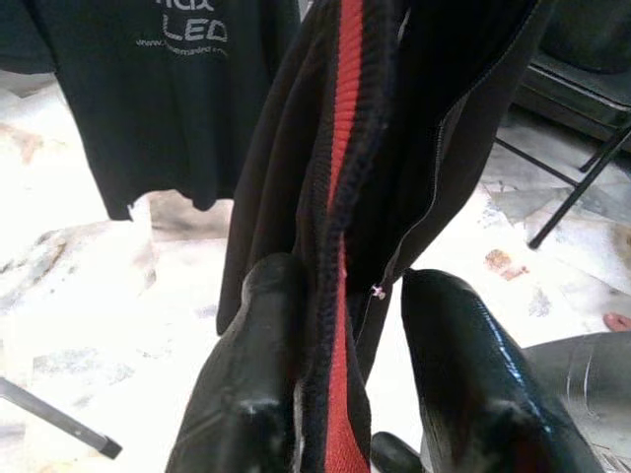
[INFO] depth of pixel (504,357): 64 millimeters
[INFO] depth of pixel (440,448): 68 millimeters
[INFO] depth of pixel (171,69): 619 millimeters
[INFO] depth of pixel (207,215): 1042 millimeters
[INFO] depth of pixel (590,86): 836 millimeters
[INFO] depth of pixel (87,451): 721 millimeters
